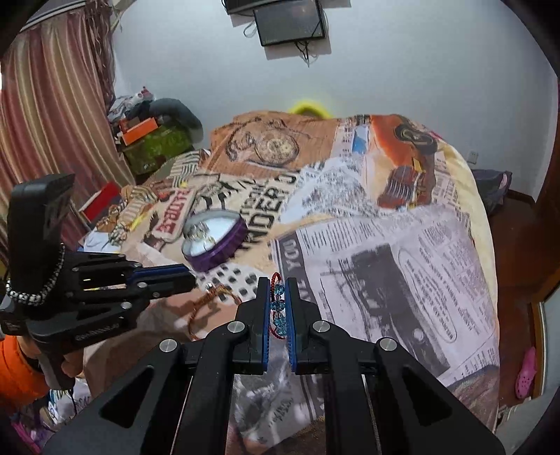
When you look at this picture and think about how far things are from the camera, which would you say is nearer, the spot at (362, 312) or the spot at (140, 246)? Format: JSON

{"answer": "spot at (362, 312)"}

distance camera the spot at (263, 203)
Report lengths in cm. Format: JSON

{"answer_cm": 36}

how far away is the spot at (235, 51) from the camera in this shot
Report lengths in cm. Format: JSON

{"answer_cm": 107}

